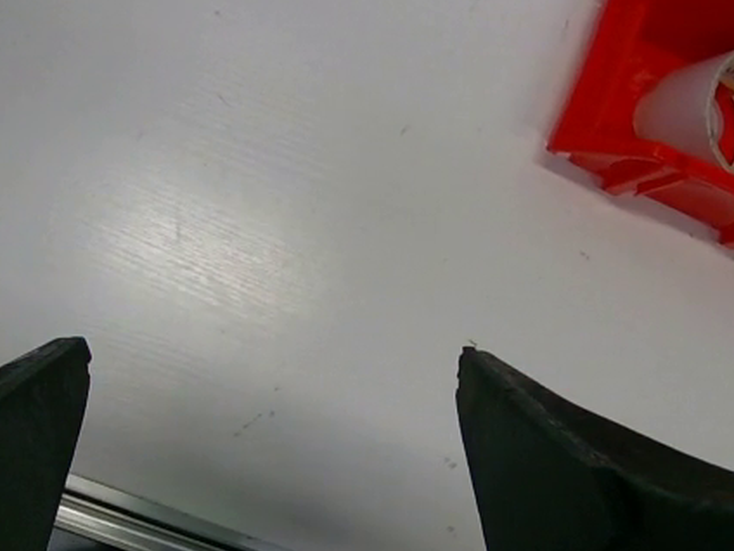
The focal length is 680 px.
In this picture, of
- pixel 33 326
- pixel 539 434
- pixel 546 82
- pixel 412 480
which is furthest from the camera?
pixel 546 82

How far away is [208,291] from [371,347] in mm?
107

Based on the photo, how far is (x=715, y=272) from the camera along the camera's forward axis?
47.5 centimetres

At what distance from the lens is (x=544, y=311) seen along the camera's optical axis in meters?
0.450

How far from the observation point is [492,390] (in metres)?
0.124

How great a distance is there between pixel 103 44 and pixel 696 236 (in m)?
0.406

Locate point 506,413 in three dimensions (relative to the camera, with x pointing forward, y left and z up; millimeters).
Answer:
(116, -23, -23)

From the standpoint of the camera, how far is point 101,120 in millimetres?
407

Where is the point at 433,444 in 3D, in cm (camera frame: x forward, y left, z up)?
(42.9, -4.1, -10.5)

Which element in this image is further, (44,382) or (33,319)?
(33,319)

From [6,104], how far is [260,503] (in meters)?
0.290

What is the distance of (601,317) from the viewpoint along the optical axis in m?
0.457

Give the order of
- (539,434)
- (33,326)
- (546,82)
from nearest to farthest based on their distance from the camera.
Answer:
(539,434)
(33,326)
(546,82)

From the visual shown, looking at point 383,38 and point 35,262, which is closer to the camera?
point 35,262

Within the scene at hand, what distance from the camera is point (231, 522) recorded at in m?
0.403

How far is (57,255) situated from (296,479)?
7.85 inches

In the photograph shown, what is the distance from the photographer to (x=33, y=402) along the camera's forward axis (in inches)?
4.50

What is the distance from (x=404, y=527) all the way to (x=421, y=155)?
0.768 ft

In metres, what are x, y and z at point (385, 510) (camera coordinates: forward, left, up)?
(0.420, -0.011, -0.145)

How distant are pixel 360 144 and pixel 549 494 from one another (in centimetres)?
36.0

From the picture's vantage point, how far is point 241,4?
43.0 centimetres

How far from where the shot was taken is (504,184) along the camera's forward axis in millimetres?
453

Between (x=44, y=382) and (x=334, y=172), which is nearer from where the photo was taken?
(x=44, y=382)
